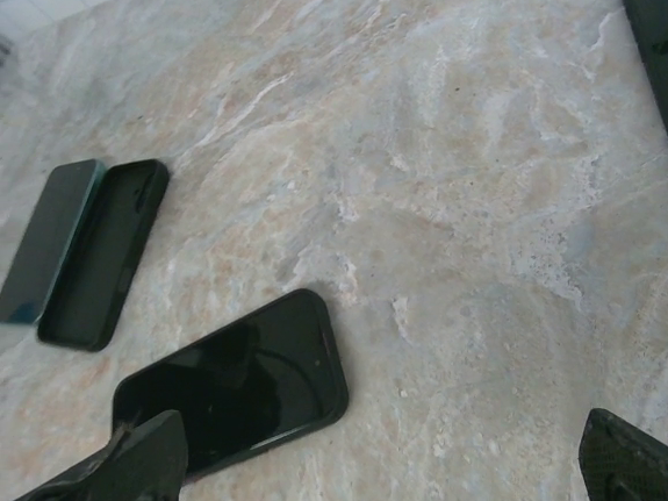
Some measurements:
Prompt: How far forward, along the gripper's axis, is the black case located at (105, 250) from the tips of the jaws? In centimeters, please. Tell me briefly.
Response: 23.9 cm forward.

Prompt: how far ahead along the gripper direction is the teal phone
In centimeters, please. Tell me briefly.
Response: Roughly 26.9 cm ahead of the tips.

